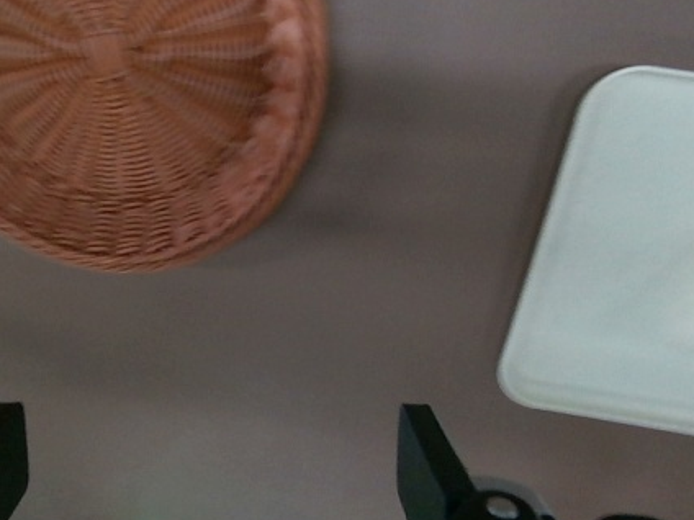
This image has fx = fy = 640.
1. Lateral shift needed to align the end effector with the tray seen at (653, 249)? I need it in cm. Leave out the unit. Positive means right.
28.8
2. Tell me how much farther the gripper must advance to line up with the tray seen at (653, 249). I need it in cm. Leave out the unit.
28.0
